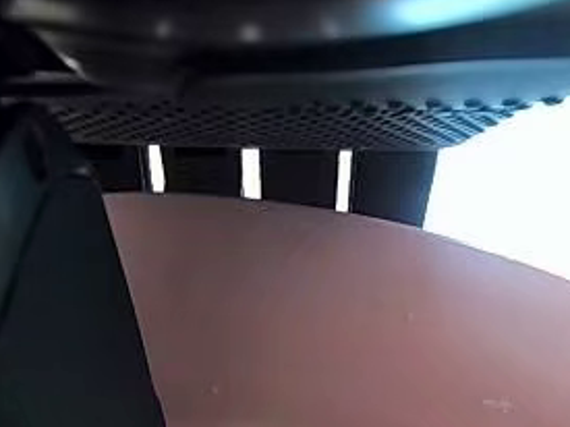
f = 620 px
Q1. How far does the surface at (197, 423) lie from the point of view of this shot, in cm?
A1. Roughly 9.3 cm.

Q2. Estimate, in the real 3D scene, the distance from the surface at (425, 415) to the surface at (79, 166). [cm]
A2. Estimated: 6.7 cm.

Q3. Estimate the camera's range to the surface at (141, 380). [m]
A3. Close to 0.077 m.

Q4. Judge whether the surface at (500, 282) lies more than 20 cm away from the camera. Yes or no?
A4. No

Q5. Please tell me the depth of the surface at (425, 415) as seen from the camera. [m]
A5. Roughly 0.098 m from the viewpoint.

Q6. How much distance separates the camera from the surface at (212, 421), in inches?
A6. About 3.7 in.

